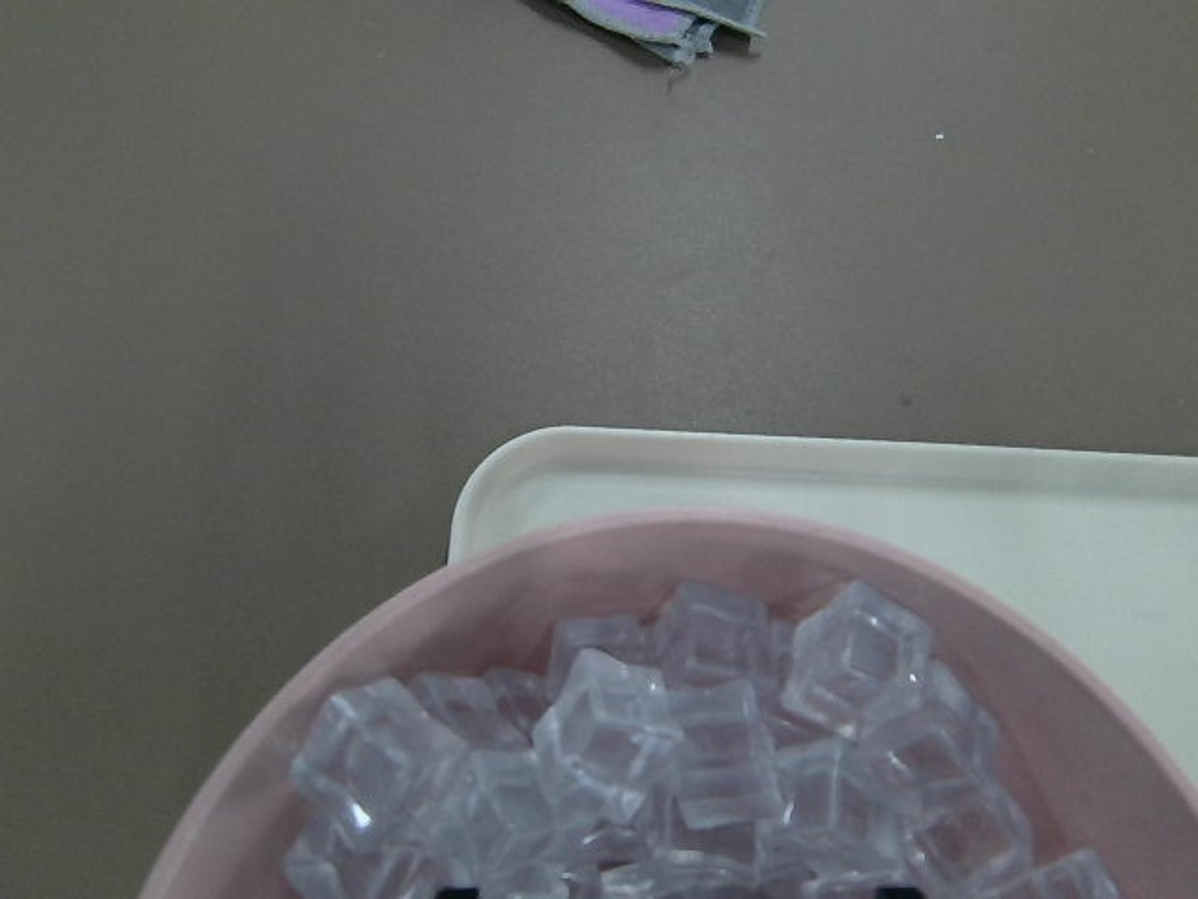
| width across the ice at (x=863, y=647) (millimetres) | 31 |
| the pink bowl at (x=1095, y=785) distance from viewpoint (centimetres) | 17.3 |
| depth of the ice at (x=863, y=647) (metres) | 0.179 |
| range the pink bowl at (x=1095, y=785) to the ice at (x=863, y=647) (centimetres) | 5.3 |
